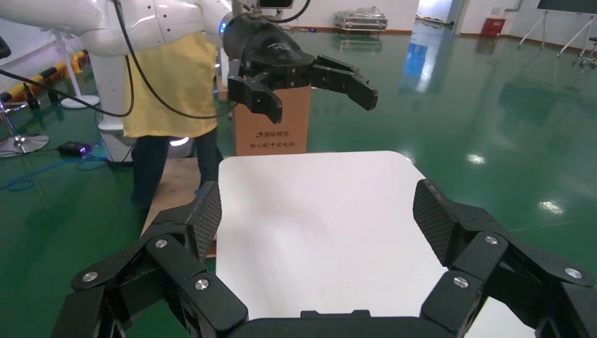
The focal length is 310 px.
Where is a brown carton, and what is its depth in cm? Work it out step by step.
Position in the image: (270, 130)
Edges: (233, 123), (308, 119)
Size in pixels = √((308 − 233)² + (123 − 119)²) = 75 px
True size ≈ 39.8 cm
Distance = focal length × true size ÷ size in pixels = 310 × 39.8 ÷ 75 = 164.5 cm
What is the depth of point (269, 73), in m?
0.320
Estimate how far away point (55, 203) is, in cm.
177.4
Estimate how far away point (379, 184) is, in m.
0.797
